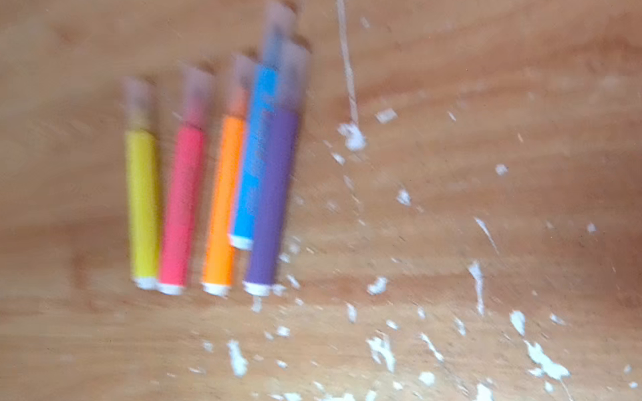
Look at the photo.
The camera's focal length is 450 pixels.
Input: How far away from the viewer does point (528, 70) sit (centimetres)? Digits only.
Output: 20.2
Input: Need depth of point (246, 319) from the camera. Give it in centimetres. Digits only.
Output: 27.4
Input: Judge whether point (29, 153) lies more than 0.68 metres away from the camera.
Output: No.
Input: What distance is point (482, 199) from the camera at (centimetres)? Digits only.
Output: 20.5
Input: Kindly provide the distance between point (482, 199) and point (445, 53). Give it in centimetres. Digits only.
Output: 7.4
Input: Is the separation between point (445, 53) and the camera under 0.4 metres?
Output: Yes.
